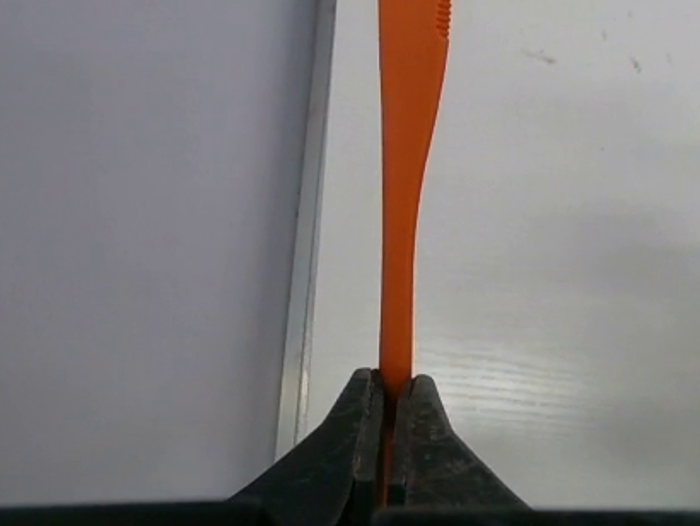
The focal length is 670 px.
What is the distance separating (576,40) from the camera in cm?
39.2

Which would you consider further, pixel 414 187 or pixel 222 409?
pixel 222 409

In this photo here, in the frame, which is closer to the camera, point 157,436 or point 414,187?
point 414,187

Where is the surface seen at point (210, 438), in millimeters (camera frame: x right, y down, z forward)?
(-71, 90, 346)

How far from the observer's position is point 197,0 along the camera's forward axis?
0.39 metres

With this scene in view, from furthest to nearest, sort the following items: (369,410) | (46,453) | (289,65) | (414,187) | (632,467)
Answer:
(289,65)
(46,453)
(632,467)
(414,187)
(369,410)

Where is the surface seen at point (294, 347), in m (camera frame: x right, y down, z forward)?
(-0.031, 0.049, 0.389)

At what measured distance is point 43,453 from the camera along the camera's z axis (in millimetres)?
354

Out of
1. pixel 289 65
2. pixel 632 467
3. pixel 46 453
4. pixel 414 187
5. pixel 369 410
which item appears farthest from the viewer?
pixel 289 65

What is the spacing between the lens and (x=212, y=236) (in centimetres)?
36.7

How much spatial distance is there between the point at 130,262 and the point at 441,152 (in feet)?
0.60

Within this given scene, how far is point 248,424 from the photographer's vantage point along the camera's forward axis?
0.37m

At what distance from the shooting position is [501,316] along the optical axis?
36.2cm

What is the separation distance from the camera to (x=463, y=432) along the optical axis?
13.83 inches

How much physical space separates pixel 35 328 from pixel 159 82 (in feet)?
0.49

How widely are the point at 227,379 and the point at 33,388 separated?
0.10 meters

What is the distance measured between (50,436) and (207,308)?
103 millimetres

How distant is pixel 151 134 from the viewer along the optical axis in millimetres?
379

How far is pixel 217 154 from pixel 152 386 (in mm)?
128

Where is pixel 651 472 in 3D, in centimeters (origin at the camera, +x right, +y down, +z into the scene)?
(15.7, 10.9, 32.7)

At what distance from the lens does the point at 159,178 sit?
373 mm

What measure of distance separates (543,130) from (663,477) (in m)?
0.20
